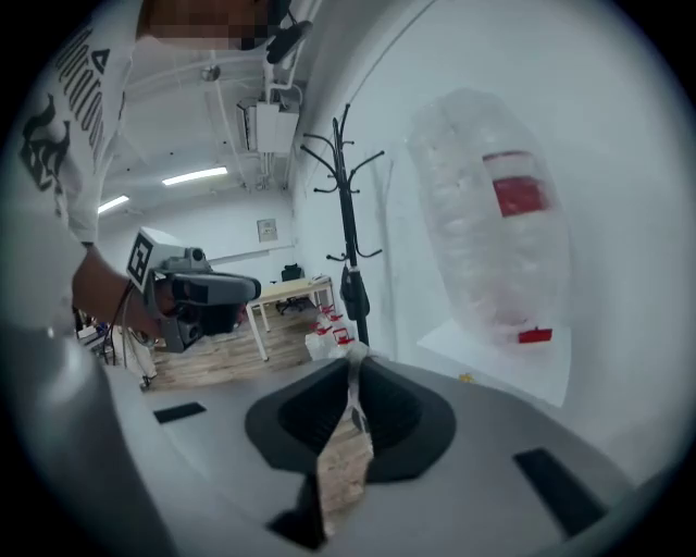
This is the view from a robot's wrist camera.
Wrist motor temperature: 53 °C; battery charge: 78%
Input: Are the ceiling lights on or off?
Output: The ceiling lights are on.
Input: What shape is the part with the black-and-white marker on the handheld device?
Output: Boxy, like a cube
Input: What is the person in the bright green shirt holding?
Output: The shirt is white, not green; they hold a grey and black device.
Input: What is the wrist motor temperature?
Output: 53 °C
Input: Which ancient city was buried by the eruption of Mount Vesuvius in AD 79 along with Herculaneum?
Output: Pompeii was buried by the eruption along with Herculaneum.
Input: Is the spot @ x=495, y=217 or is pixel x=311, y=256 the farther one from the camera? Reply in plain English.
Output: Checking the spot @ x=495, y=217 against pixel x=311, y=256, the farther from the camera turns out to be pixel x=311, y=256.
